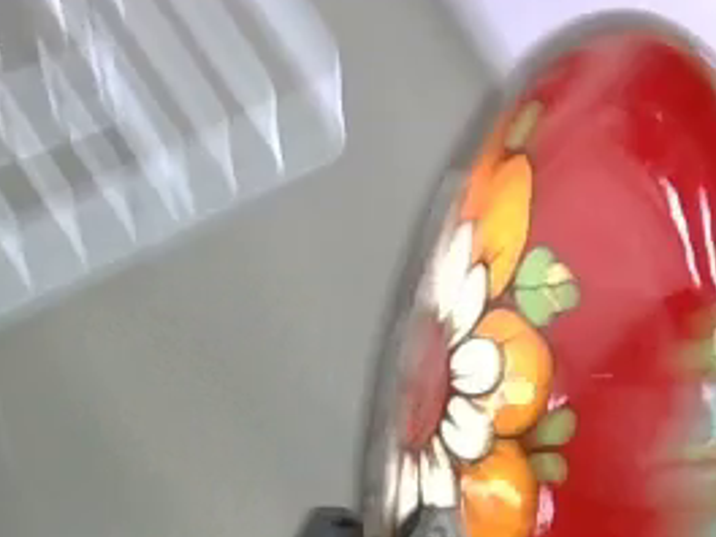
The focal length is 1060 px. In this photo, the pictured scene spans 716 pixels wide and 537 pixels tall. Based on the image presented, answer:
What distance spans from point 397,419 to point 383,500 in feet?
0.038

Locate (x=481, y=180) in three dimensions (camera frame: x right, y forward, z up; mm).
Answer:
(19, 168, 13)

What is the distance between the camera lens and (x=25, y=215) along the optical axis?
18.37 inches

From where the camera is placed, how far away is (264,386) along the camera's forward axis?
1.676 ft

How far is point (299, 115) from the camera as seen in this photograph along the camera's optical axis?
2.022ft

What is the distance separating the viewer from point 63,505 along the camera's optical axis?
0.417 m

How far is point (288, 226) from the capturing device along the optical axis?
1.875ft

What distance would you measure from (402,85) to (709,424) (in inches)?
20.41

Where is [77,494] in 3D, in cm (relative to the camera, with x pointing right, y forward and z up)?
(-11.3, 42.2, -9.2)

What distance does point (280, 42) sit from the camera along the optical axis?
0.635 meters

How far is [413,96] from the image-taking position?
700mm

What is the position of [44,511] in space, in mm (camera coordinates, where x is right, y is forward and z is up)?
(-123, 411, -96)

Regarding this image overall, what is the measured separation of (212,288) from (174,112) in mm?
98

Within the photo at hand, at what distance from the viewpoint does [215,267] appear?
0.526 meters

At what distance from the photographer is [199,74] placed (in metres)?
0.576
